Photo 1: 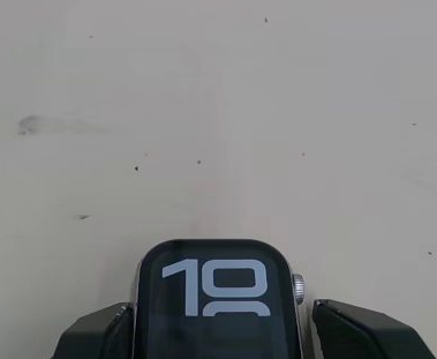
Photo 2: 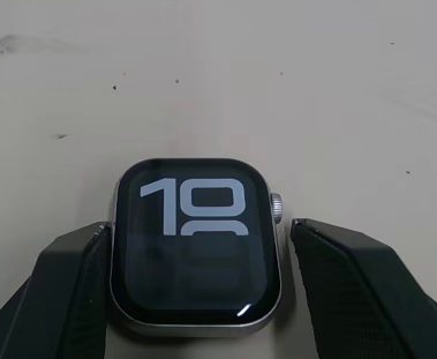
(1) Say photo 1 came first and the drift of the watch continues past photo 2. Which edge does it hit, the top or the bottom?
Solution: the top
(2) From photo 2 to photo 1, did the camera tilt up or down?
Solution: up
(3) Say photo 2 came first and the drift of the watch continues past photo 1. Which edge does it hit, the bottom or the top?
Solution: the bottom
